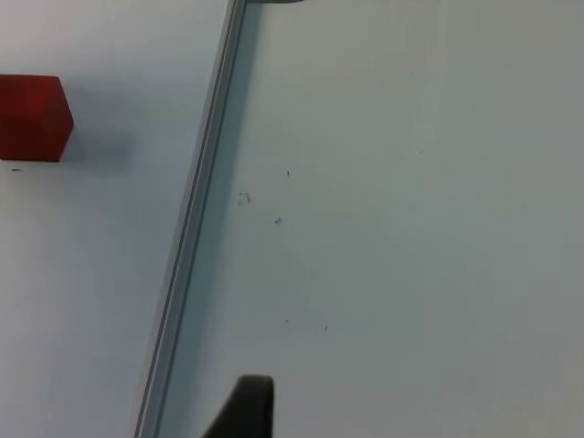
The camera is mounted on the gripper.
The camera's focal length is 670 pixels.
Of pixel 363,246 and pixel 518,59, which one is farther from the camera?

Between pixel 518,59 and pixel 363,246, the object deeper in the scene is pixel 518,59.

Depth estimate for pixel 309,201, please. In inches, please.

Looking through the camera, pixel 309,201 is about 20.8 in away.

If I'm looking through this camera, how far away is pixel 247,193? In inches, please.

The estimated depth of pixel 247,193 from the camera is 21.1 in.

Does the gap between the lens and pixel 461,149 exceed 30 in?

no

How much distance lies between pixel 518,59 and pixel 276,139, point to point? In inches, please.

The vector from pixel 518,59 to pixel 276,139 has a length of 9.9 in.

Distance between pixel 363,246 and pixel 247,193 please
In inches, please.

Measured point to point, pixel 363,246 and pixel 247,193 are 4.2 in apart.

